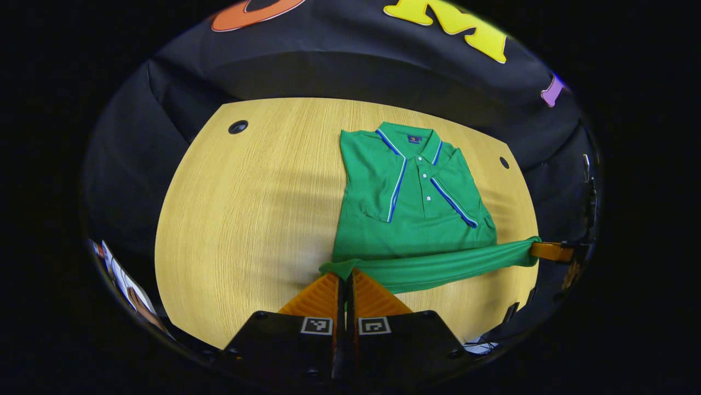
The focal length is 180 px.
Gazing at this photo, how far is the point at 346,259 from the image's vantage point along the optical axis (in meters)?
0.238

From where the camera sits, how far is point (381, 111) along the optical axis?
15.59 inches

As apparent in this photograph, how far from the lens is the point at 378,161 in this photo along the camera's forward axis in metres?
0.306

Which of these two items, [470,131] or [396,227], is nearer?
[396,227]

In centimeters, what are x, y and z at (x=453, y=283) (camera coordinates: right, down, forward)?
(18.9, 16.9, 24.1)

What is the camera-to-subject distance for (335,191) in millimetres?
287

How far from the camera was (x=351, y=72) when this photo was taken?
0.302 meters

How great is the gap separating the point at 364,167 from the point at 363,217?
0.102 m

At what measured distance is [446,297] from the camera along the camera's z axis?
0.232 meters

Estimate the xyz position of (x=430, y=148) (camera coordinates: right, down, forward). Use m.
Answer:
(0.179, -0.132, 0.340)

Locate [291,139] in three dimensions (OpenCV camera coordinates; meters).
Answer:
(-0.120, -0.145, 0.329)

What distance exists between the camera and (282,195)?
275 mm

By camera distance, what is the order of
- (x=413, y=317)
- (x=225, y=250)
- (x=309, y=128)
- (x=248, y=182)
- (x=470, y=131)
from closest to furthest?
(x=413, y=317)
(x=225, y=250)
(x=248, y=182)
(x=309, y=128)
(x=470, y=131)

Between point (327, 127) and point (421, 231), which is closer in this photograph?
point (421, 231)

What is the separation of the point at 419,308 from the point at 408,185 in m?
0.245

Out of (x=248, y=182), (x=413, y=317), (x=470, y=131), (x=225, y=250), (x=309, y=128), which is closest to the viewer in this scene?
(x=413, y=317)

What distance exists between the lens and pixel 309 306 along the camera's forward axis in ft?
0.282

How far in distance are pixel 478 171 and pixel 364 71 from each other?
0.397 metres

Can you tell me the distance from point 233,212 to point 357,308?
26.7cm

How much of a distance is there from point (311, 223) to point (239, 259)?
0.138 metres

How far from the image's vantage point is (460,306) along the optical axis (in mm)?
223

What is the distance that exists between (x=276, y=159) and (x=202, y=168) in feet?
0.600

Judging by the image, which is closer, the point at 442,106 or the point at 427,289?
the point at 427,289
